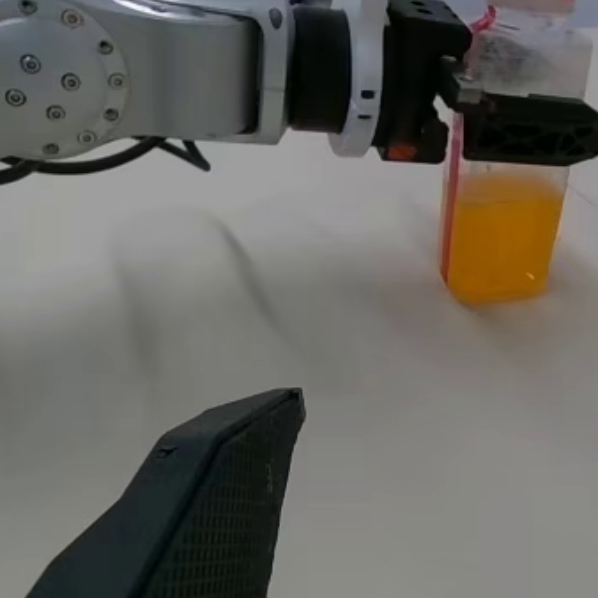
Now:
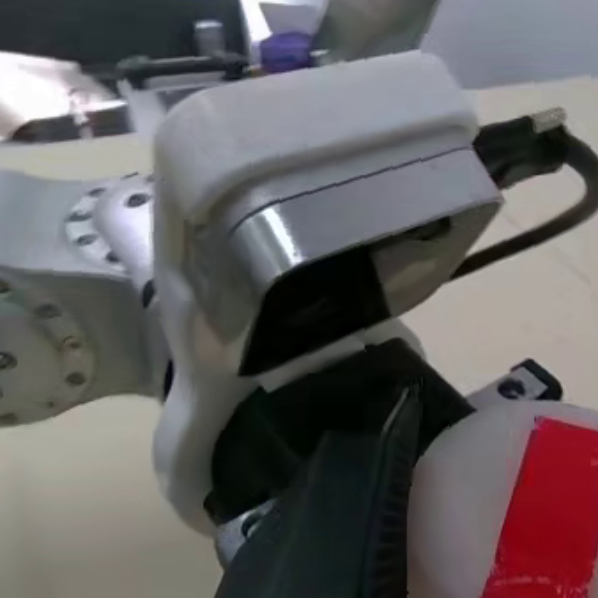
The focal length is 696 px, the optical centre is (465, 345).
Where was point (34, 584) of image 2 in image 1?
[70, 374]
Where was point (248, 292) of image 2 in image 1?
moved
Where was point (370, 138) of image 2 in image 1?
out of view
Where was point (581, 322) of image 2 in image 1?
[579, 217]
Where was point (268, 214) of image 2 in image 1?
out of view
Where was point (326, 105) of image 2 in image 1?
out of view
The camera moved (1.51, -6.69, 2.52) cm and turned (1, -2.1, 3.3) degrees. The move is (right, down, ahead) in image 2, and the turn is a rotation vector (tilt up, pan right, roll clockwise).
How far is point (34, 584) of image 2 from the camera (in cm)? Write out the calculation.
Same point in image 1: (70, 374)
Lens distortion: small
Corrected for the turn = (70, 374) rotated by (-1, 2.1, -3.3) degrees = (105, 407)
Parallax in y = 407 - 584 = -177 px
Pixels from centre = 407 - 345 = 62 px
Depth = (focal length × move down - pixels from centre × move ahead) / parallax = (696 × (-6.69) - 62 × 2.52) / (-177) = (-4656.24 - 156.24) / (-177) = -4812.48 / (-177) = 27.2 cm
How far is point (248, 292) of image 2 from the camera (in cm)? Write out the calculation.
Same point in image 1: it moved, so can't triangulate
Depth ≈ 9.6 cm
